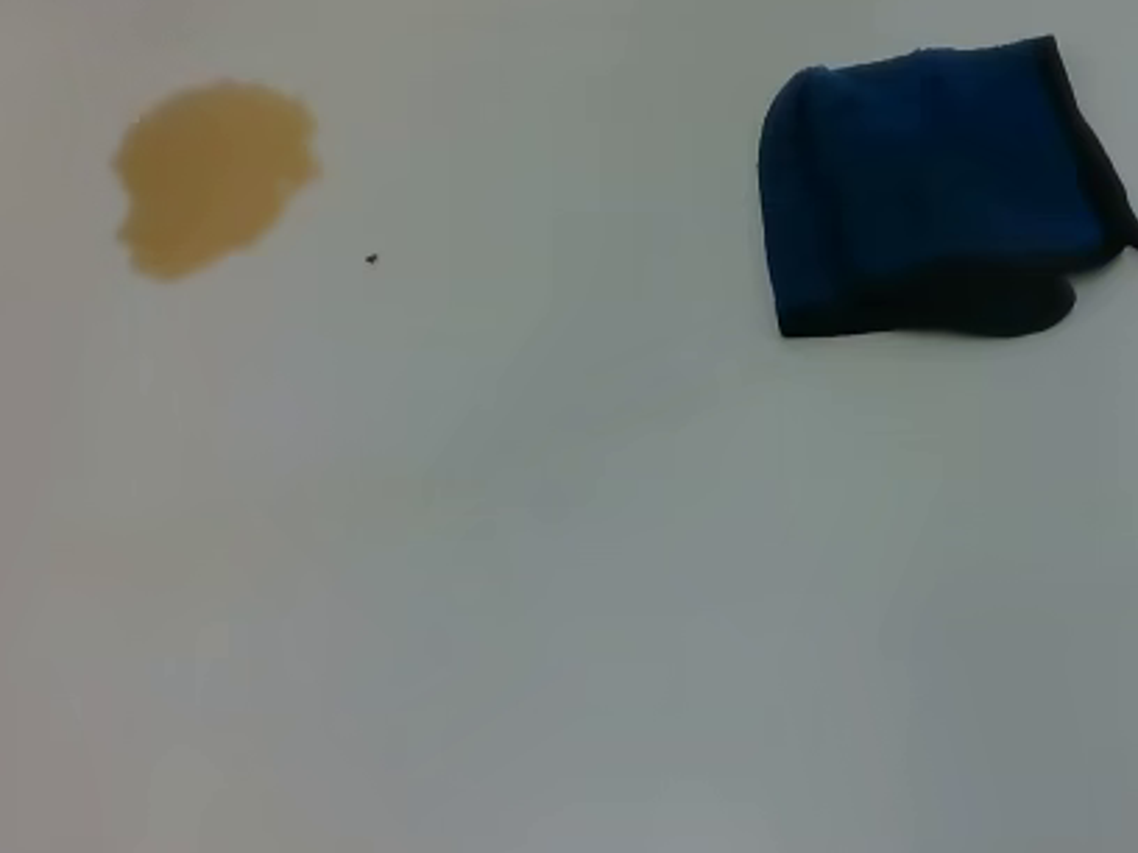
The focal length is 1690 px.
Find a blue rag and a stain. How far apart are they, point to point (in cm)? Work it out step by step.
Blue rag: at (941, 185), depth: about 59.8 cm
Stain: at (210, 168), depth: about 62.0 cm
Offset in the image plane: about 26.4 cm
Depth offset = 62.0 - 59.8 = 2.2 cm
Total distance = sqrt(offset in the image plane^2 + depth offset^2) = sqrt(26.4^2 + 2.2^2) = 26.5 cm
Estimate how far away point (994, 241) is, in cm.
58.4
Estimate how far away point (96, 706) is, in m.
0.51
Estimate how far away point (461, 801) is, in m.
0.49
